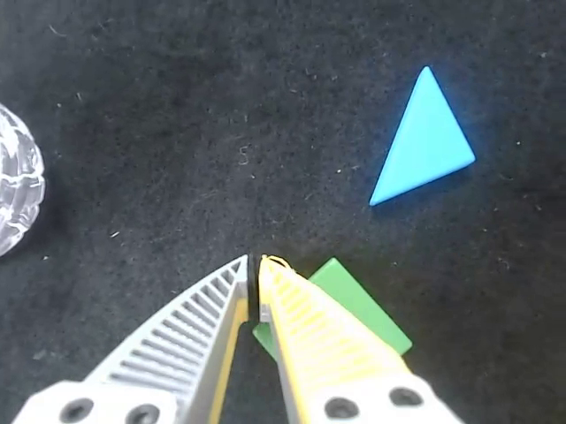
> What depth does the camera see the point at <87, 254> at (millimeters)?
138
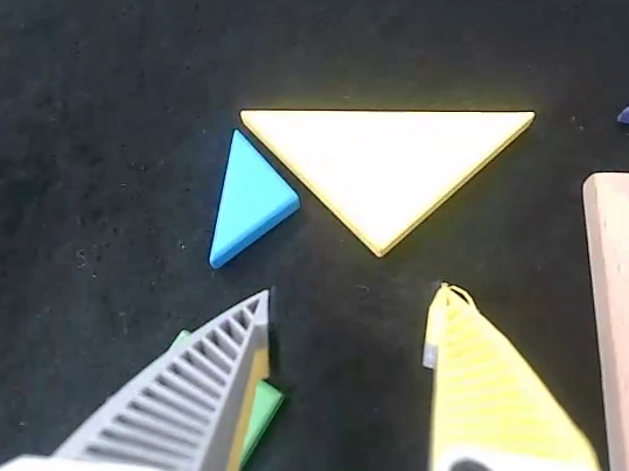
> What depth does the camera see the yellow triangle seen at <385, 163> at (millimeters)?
172
